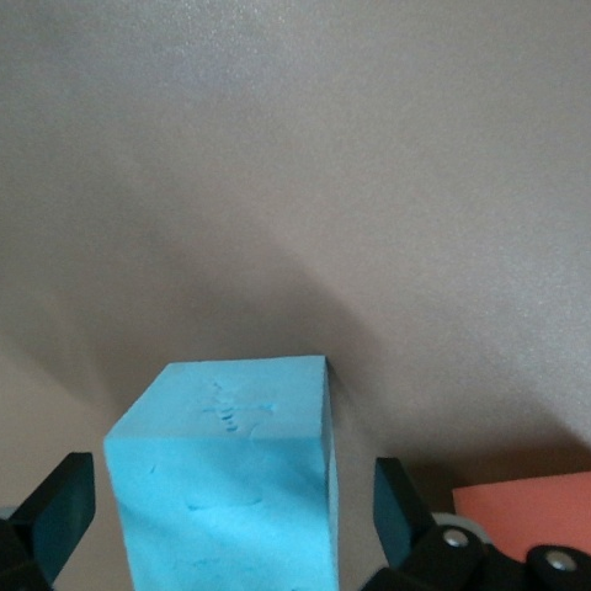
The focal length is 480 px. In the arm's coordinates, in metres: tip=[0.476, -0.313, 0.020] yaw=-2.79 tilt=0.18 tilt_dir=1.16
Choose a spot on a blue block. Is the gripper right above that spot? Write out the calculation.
Blue block: at (221, 456)
Spot straight below the gripper: (234, 481)
Offset right in the picture: about 0.003 m
Offset up in the picture: about 0.028 m
Picture right, in the arm's axes = (cos(yaw), sin(yaw)) = (cos(-2.79), sin(-2.79)) = (-0.939, -0.344)
Picture up, in the arm's axes = (-sin(yaw), cos(yaw)) = (0.344, -0.939)
Move = offset right * picture right + offset up * picture up = 0.003 * (-0.939, -0.344) + 0.028 * (0.344, -0.939) = (0.007, -0.027) m
Target = tip + move = (0.476, -0.313) + (0.007, -0.027) = (0.483, -0.340) m
Length of the move = sqrt(0.007^2 + (-0.027)^2) = 0.028 m
Lined up (within 0.02 m)? 0.028 >= 0.02, so no
